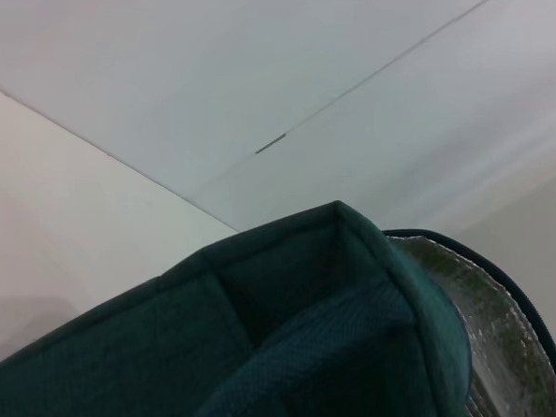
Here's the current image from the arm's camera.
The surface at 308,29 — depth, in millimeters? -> 514
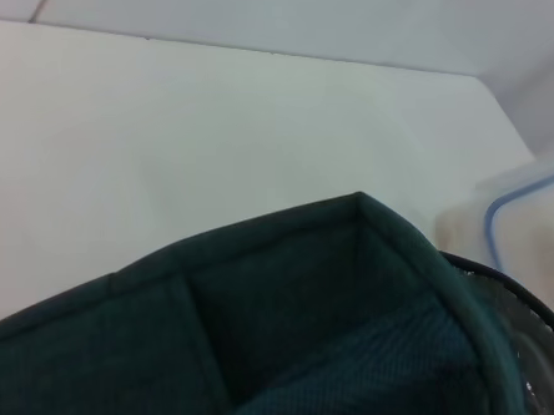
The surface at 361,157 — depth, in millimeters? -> 641
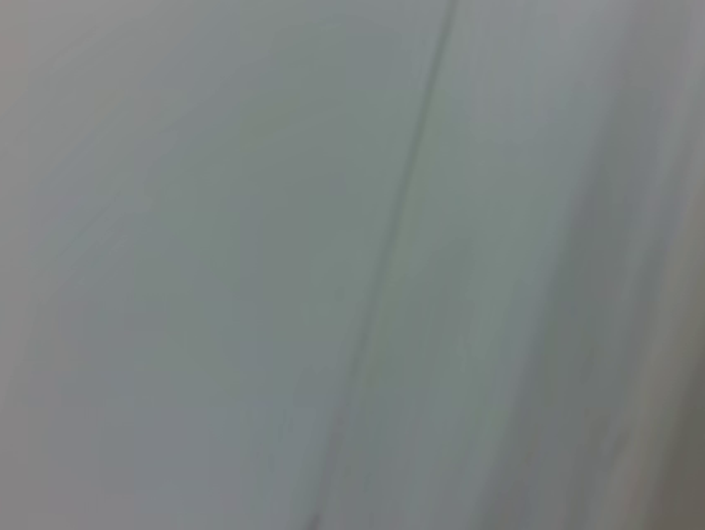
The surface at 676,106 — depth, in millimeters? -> 1013
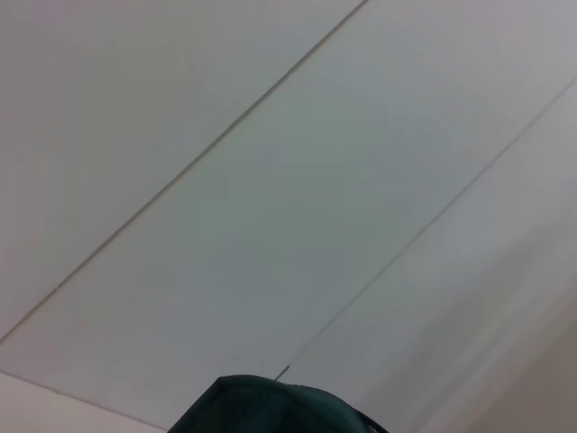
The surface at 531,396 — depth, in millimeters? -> 1525
